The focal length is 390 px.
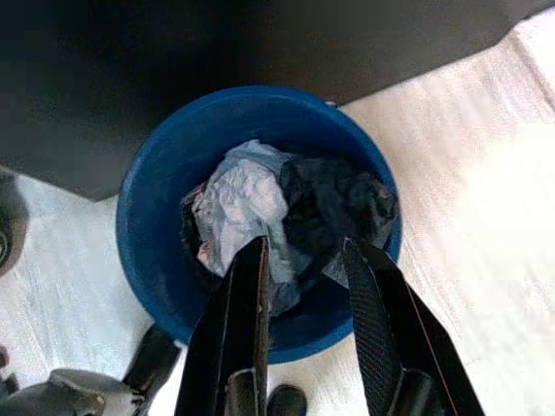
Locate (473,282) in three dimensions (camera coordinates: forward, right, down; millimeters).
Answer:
(634, 311, 118)

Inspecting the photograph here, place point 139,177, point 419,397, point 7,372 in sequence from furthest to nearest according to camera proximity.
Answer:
point 7,372 > point 139,177 > point 419,397

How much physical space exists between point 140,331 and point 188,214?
0.782 ft

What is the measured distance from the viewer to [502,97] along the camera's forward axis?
0.678 metres

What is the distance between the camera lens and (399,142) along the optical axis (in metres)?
0.665

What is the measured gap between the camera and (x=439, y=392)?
0.221 ft

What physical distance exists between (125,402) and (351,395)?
1.086 ft

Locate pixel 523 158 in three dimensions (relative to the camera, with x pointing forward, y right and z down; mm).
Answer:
(662, 411, -82)

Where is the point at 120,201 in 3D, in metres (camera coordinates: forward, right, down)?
(0.404, -0.161, -0.007)

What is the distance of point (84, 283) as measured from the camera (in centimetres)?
64.7

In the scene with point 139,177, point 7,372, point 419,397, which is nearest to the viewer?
point 419,397

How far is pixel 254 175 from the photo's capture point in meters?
0.492

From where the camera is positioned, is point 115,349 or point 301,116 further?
point 115,349

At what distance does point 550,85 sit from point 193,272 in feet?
2.204

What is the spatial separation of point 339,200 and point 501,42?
0.524 m

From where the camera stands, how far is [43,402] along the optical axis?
362mm

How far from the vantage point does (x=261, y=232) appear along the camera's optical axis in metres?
0.489

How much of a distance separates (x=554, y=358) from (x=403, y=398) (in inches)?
27.77

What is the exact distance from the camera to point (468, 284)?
634 mm

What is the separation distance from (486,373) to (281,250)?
0.393 meters

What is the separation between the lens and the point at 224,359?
70 millimetres

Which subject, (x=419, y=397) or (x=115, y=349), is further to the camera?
(x=115, y=349)
